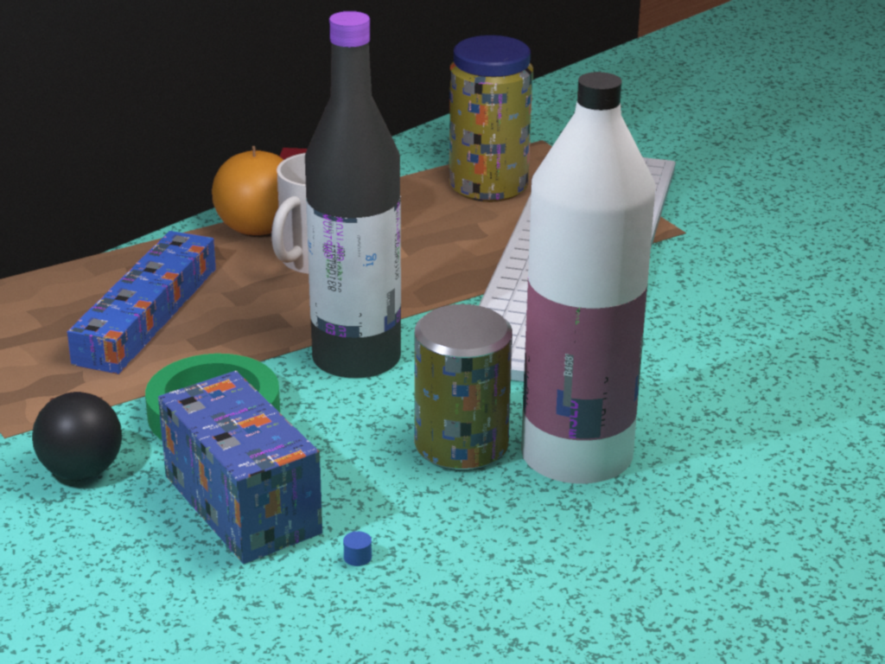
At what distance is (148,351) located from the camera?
4.705 ft

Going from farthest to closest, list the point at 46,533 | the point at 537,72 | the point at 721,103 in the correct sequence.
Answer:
the point at 537,72 > the point at 721,103 > the point at 46,533

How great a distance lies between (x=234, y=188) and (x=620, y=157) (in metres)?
0.518

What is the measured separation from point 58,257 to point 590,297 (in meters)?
0.944

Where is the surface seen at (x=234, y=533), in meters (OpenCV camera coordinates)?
(-0.147, 0.142, 1.188)

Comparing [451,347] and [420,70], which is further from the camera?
[420,70]

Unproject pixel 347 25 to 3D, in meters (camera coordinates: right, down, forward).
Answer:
(-0.071, -0.231, 1.264)

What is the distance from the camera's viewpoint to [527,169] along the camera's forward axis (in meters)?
1.686

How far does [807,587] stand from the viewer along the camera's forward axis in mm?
1177

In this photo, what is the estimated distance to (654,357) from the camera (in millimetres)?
1435

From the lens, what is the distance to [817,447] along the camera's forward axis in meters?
1.323

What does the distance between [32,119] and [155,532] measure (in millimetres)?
779

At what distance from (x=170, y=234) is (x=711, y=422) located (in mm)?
529

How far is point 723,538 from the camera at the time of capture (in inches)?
48.18

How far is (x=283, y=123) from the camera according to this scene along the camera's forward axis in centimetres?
213.6

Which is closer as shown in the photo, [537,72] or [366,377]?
[366,377]

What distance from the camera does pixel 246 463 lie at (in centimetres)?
117.0
